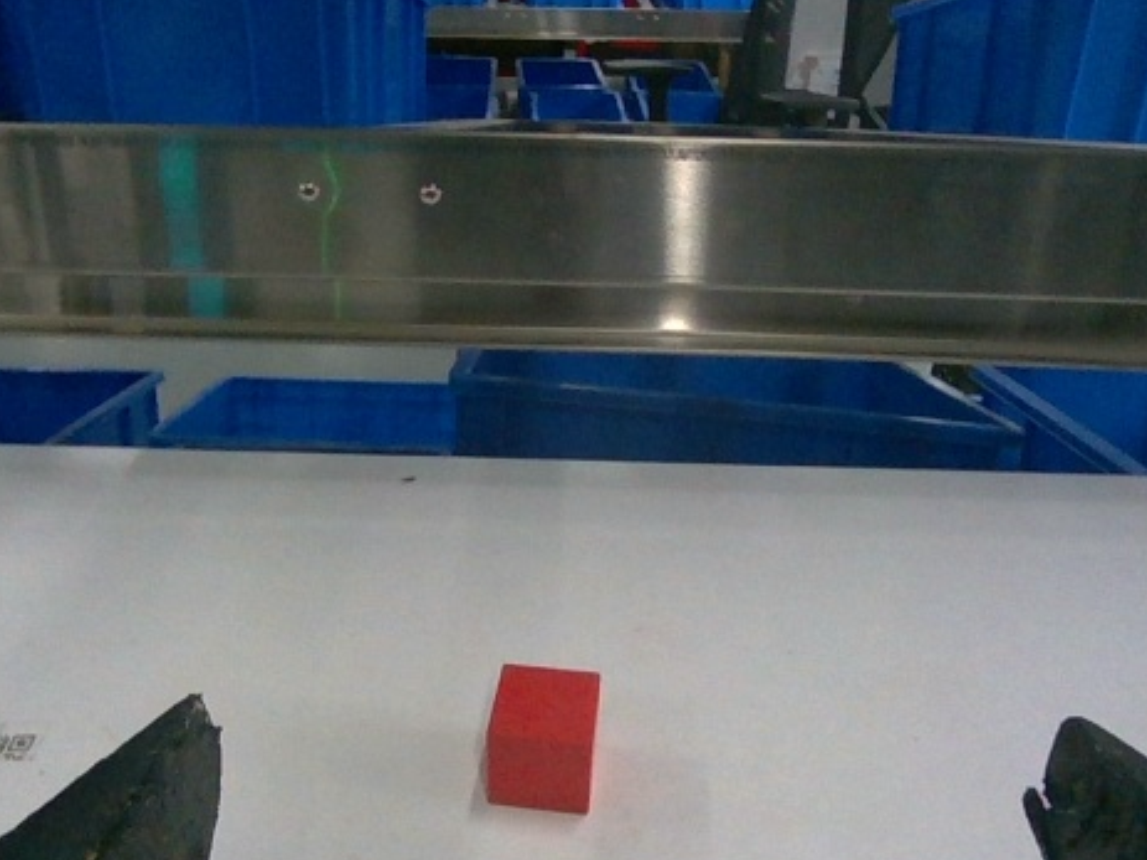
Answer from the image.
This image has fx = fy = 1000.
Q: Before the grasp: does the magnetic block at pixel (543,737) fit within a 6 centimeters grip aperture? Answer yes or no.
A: Yes
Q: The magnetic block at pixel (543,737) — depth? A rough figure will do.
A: 32 centimeters
